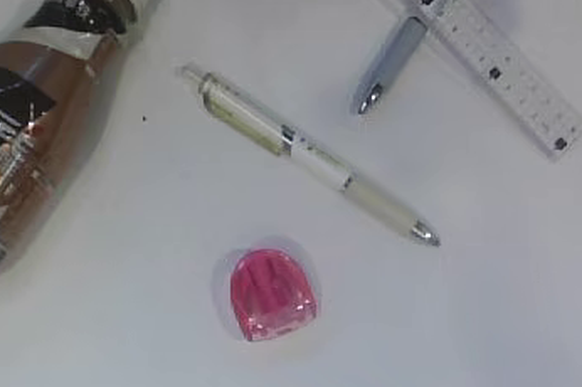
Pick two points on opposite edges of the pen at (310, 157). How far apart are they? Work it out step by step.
True size ≈ 15.2 cm
Edges: (181, 72), (440, 244)
Size in the image = √((440 - 181)² + (244 - 72)²) = 311 px
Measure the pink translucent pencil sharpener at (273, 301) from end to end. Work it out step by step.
True size ≈ 4.2 cm
Edges: (253, 251), (286, 334)
Size in the image = √((286 - 253)² + (334 - 251)²) = 89 px
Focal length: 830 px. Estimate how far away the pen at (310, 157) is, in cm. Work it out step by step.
Depth = focal length × true size / size in the image = 830 × 15.2 / 311 = 40.6 cm
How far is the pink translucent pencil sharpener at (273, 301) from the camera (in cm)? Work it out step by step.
Depth = focal length × true size / size in the image = 830 × 4.2 / 89 = 39.2 cm
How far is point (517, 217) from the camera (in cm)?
42.3
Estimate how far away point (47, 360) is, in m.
0.382
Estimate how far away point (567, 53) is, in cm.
43.7
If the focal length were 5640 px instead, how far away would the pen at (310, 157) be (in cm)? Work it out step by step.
Depth = focal length × true size / size in the image = 5640 × 15.2 / 311 = 275.7 cm
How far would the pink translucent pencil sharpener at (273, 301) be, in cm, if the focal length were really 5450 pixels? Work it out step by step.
Depth = focal length × true size / size in the image = 5450 × 4.2 / 89 = 257.2 cm
